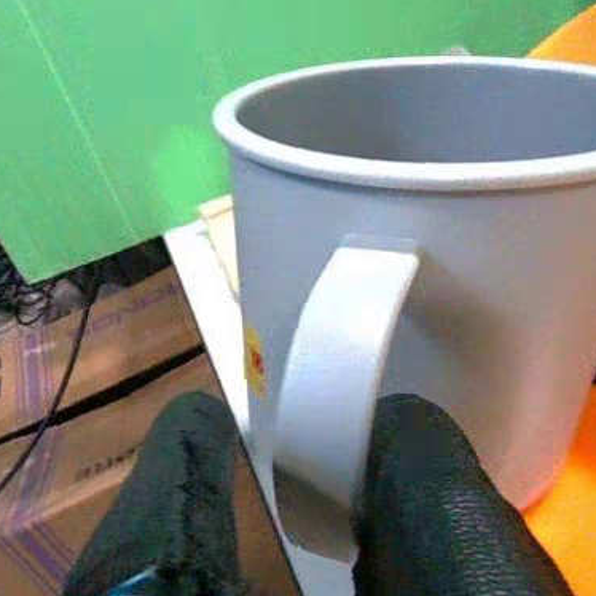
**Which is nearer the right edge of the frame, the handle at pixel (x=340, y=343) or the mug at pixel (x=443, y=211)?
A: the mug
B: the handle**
A

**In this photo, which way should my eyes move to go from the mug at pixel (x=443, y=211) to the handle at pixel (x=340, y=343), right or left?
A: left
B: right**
A

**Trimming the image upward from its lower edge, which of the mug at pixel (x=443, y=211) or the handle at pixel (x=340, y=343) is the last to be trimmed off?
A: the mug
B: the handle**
A

